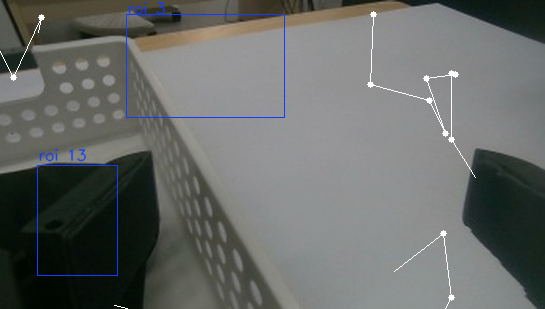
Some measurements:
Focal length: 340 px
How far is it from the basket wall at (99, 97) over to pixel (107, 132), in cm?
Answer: Approximately 3.2 cm
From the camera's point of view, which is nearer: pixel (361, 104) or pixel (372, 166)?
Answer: Pixel (372, 166)
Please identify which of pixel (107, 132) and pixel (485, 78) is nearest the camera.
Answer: Pixel (107, 132)
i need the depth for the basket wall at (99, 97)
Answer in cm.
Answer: Approximately 26.4 cm
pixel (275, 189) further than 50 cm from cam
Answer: No
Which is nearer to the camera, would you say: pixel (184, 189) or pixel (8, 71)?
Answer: Pixel (184, 189)
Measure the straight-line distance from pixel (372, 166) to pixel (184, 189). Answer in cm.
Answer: Approximately 16.4 cm
